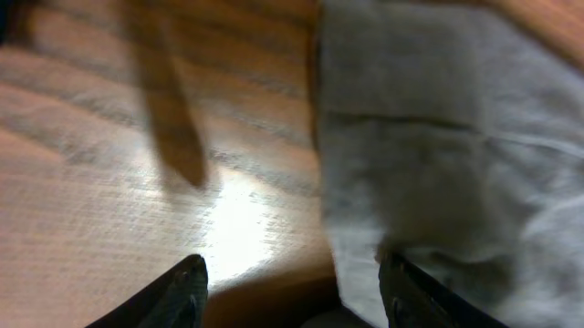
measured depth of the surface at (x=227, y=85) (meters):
0.097
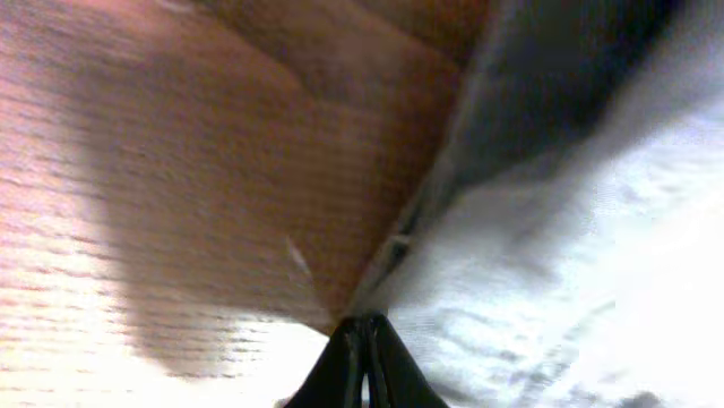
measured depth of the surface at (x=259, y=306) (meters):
0.090
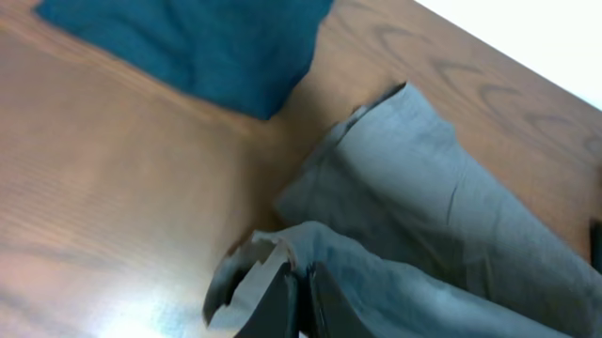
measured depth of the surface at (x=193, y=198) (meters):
0.342
